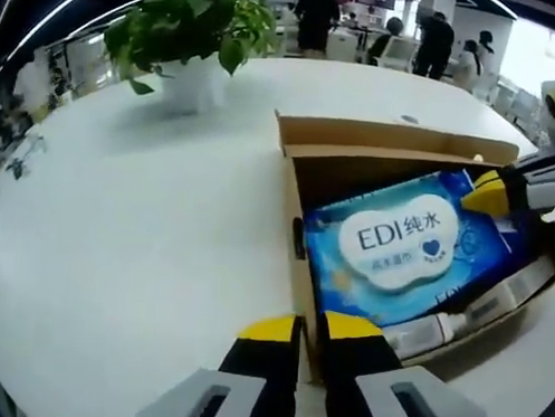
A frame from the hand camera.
Seen from the camera, pixel (389, 135) lies at a depth of 317 mm.
Between pixel (451, 68) and pixel (289, 265), the nearer to the camera turns out to be pixel (289, 265).
The straight-line distance between pixel (451, 68) and pixel (389, 135) is 3263 mm.
The z-distance from the camera to pixel (160, 309) is 183 mm.
From the look of it, pixel (391, 64) is 2066 mm from the camera.
The distance separating pixel (390, 28) and pixel (289, 265) is roughly 2712 mm.
Looking through the camera, pixel (180, 187) is about 294 mm away.
The estimated depth of pixel (390, 28) from the camera is 1731 mm.
